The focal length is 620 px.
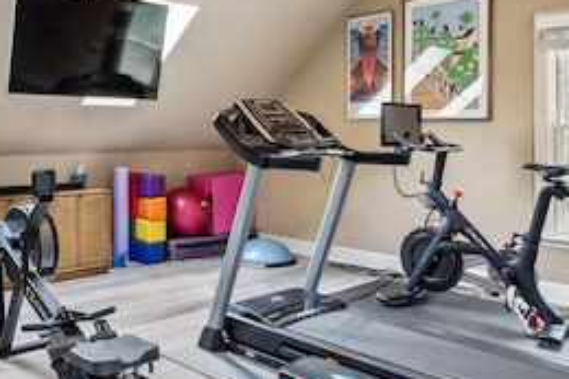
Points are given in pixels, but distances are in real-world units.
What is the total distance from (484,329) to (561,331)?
1.44 feet

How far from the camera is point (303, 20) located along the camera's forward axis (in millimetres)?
6179

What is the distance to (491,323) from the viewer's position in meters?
4.79

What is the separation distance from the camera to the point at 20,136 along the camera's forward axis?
17.2ft

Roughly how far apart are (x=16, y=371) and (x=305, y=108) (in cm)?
436

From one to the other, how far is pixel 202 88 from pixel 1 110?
2071mm

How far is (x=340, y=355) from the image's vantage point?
340cm

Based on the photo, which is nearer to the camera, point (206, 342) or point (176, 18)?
point (206, 342)

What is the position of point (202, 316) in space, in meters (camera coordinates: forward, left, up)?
(4.49, 0.61, -0.90)

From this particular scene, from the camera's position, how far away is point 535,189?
545 centimetres

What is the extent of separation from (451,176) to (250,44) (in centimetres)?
216

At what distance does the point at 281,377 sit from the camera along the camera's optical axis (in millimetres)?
3155

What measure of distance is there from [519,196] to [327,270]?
179 cm

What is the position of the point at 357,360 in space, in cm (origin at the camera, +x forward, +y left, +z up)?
(334, -33, -84)

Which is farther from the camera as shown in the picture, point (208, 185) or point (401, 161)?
point (208, 185)

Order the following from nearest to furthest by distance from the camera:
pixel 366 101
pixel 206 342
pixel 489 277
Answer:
1. pixel 206 342
2. pixel 489 277
3. pixel 366 101

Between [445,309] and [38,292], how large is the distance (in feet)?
10.3

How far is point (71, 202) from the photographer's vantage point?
539 centimetres

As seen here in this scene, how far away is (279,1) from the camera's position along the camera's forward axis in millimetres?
5720

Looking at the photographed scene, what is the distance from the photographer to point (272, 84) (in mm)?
6770

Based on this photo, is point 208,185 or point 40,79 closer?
point 40,79

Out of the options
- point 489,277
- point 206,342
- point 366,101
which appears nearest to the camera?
point 206,342

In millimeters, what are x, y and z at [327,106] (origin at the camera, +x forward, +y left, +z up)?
(6657, -394, 881)
